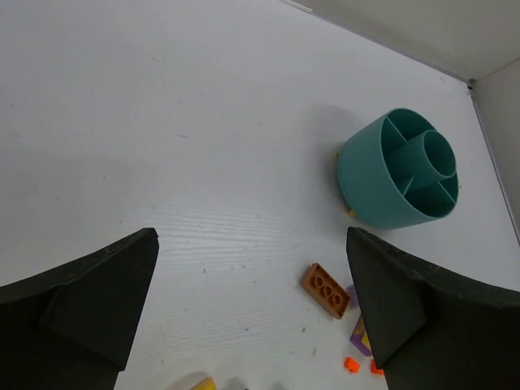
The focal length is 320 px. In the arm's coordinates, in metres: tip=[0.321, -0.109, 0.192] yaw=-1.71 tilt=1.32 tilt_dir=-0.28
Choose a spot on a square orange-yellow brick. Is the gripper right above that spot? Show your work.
Square orange-yellow brick: pixel (351, 365)
Where the gripper would land: (163, 283)
Gap right in the image ≈ 0.220 m
Gap up in the image ≈ -0.078 m
Image right, in the arm's axes = (cos(yaw), sin(yaw)) = (cos(-1.71), sin(-1.71)) = (-0.139, -0.990)
Image up, in the arm's axes = (-sin(yaw), cos(yaw)) = (0.990, -0.139)
Move = gap right × image right + gap up × image up = 0.220 × (-0.139, -0.990) + (-0.078) × (0.990, -0.139) = (-0.108, -0.207) m
New position = tip + move = (0.321, -0.109) + (-0.108, -0.207) = (0.213, -0.316) m
Length of the move = √((-0.108)² + (-0.207)²) = 0.233 m
Lined up (within 0.02 m)? 0.233 ≥ 0.02, so no
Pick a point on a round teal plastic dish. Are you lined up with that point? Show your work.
Round teal plastic dish: pixel (382, 191)
Where the gripper would land: (163, 283)
Gap right in the image ≈ 0.218 m
Gap up in the image ≈ 0.107 m
Image right, in the arm's axes = (cos(yaw), sin(yaw)) = (cos(-1.71), sin(-1.71)) = (-0.139, -0.990)
Image up, in the arm's axes = (-sin(yaw), cos(yaw)) = (0.990, -0.139)
Move = gap right × image right + gap up × image up = 0.218 × (-0.139, -0.990) + 0.107 × (0.990, -0.139) = (0.076, -0.231) m
New position = tip + move = (0.321, -0.109) + (0.076, -0.231) = (0.397, -0.340) m
Length of the move = √(0.076² + (-0.231)²) = 0.243 m
Lined up (within 0.02 m)? 0.243 ≥ 0.02, so no
